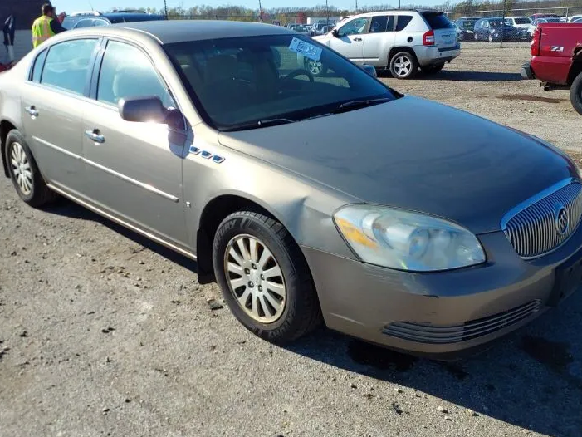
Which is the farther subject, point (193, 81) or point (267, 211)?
point (193, 81)

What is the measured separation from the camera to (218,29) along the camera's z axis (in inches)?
160

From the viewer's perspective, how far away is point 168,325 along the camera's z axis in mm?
3368

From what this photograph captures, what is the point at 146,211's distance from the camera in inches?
146

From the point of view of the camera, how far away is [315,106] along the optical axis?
12.0 ft

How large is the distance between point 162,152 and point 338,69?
1.53 metres

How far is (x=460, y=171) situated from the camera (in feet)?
9.47

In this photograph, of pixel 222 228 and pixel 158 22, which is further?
pixel 158 22

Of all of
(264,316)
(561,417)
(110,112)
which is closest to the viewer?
(561,417)

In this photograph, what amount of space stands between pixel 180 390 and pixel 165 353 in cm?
34

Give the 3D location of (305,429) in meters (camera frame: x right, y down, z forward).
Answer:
(0.06, 0.91, 2.55)

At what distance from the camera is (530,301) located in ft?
8.77

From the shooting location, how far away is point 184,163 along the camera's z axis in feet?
10.8

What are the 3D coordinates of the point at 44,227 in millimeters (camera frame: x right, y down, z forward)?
(-2073, 73, 4888)

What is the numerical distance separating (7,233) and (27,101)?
1.09 meters

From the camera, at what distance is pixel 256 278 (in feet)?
10.1

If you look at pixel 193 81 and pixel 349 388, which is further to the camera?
pixel 193 81

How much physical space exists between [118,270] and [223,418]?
1.79 metres

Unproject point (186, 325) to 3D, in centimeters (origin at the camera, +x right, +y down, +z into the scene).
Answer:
(-60, 61, 337)

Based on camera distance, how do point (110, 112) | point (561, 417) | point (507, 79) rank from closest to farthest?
point (561, 417), point (110, 112), point (507, 79)

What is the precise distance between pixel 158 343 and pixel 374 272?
134cm

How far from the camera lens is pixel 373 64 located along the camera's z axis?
14.8 metres

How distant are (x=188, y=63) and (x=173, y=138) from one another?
560 millimetres
